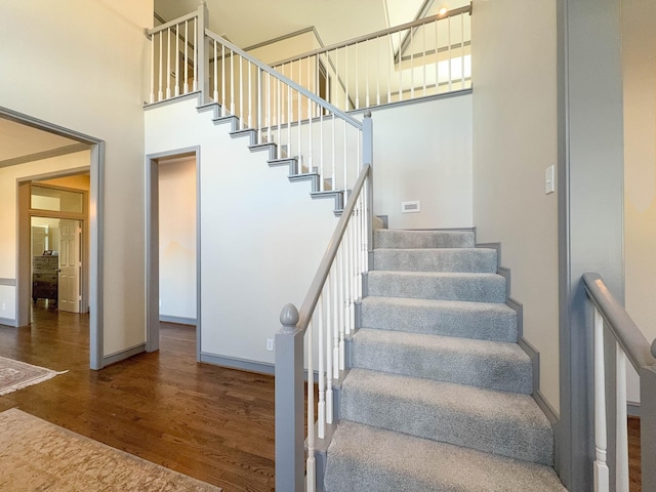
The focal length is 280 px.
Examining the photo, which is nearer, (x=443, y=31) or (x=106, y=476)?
(x=106, y=476)

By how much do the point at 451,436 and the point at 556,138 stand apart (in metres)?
1.46

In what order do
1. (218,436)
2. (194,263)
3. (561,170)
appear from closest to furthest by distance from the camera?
(561,170) → (218,436) → (194,263)

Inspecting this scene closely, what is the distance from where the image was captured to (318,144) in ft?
12.0

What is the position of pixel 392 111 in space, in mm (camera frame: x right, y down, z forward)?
(801, -1685, 3496)

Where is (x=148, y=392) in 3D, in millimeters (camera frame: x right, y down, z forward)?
(-1524, 1237, 2369)

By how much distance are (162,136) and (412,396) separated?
366 cm

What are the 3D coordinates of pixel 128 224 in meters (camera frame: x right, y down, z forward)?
(-2.26, -0.24, 3.16)

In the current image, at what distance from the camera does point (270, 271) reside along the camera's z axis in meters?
2.81

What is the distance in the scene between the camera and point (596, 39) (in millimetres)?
1105

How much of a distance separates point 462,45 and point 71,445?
15.7ft

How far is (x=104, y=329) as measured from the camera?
9.43 feet

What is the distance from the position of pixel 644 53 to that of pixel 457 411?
2552mm

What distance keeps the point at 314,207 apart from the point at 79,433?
2348 mm

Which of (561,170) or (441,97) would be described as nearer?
(561,170)

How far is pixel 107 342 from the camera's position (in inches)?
114

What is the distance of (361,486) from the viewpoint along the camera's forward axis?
1.25 metres

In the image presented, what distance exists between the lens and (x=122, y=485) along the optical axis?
4.72ft

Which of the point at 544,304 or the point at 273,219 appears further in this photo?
the point at 273,219

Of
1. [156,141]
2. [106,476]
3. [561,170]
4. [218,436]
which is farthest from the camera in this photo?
[156,141]

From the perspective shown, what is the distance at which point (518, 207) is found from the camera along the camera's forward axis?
173 cm

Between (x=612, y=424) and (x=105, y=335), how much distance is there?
3.84m

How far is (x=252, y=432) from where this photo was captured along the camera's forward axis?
1.86 metres
